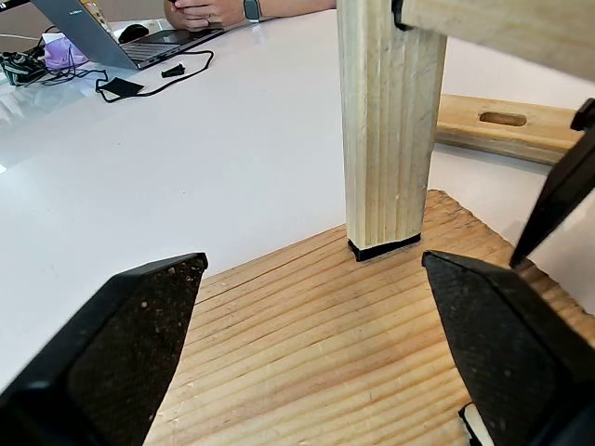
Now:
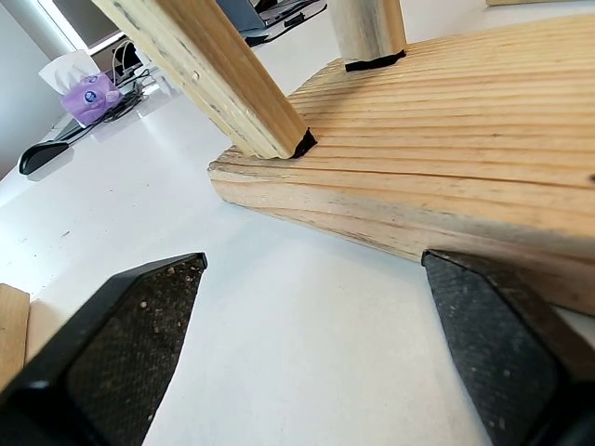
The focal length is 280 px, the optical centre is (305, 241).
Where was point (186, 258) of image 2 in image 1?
on the gripper
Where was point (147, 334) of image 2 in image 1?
on the gripper
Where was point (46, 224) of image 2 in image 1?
out of view
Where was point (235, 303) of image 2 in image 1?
out of view
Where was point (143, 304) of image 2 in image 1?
on the gripper
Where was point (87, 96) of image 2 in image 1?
out of view
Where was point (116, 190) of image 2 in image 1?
out of view
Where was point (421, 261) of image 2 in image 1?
on the gripper
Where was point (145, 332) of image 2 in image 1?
on the gripper
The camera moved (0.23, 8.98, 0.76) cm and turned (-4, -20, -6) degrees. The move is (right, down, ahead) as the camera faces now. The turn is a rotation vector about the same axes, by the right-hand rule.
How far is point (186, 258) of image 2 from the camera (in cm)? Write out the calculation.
In image 1: it moves with the camera, so can't triangulate
Estimated depth ~ 8.7 cm
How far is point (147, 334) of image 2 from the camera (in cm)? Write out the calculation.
In image 1: it moves with the camera, so can't triangulate
Estimated depth ~ 6.6 cm
